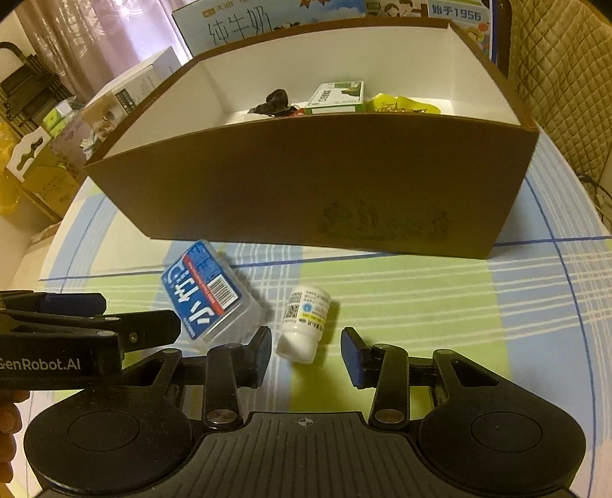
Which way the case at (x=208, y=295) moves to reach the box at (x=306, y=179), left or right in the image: right.
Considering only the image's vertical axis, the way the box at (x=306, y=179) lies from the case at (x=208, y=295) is up.
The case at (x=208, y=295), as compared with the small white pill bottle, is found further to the left in the image.
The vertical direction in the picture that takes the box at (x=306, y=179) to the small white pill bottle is down.
